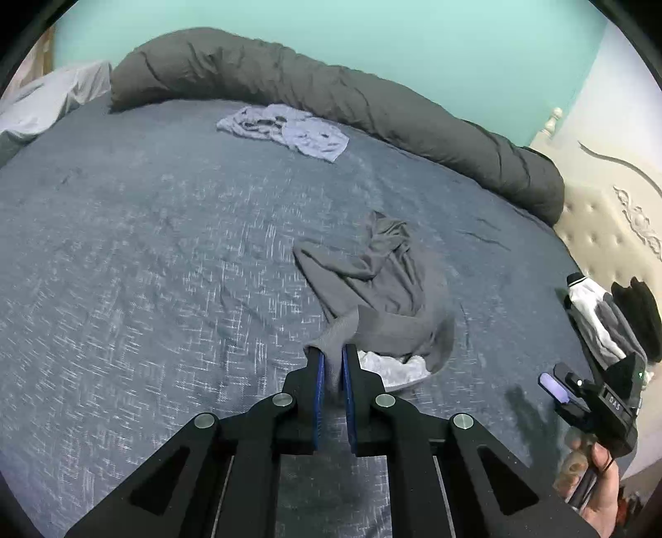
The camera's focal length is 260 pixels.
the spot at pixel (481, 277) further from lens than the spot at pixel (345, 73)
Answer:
nope
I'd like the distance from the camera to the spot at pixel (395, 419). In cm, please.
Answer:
approx. 6.8 centimeters
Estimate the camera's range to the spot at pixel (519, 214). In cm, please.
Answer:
approx. 76.3 centimeters
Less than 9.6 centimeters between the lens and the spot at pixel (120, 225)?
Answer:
nope
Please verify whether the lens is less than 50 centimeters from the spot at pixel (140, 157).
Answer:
yep
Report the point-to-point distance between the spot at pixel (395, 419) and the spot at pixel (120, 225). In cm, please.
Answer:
approx. 32.6 centimeters
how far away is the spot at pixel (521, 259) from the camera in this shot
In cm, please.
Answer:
approx. 53.9 centimeters
